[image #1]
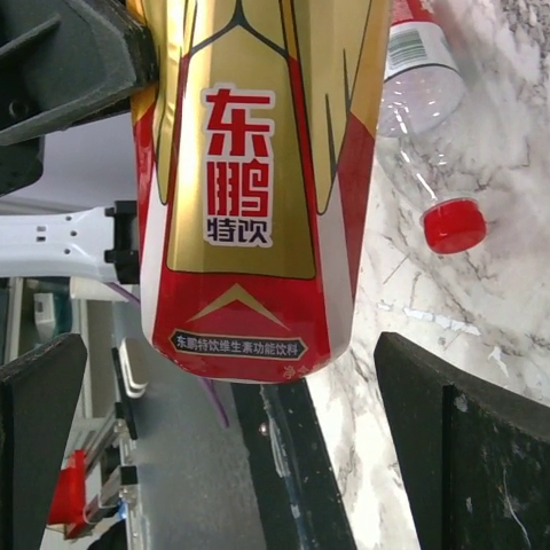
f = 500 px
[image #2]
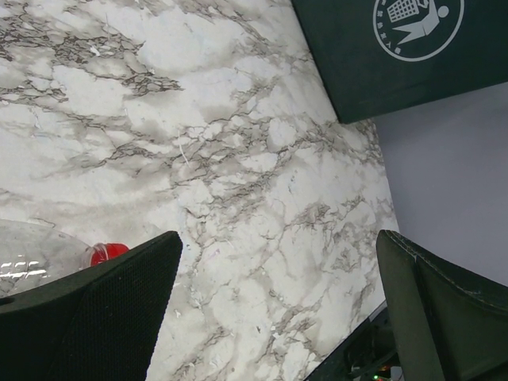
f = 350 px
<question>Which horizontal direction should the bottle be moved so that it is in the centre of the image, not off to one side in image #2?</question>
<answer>Right</answer>
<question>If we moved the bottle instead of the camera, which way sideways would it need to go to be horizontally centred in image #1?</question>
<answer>Left</answer>
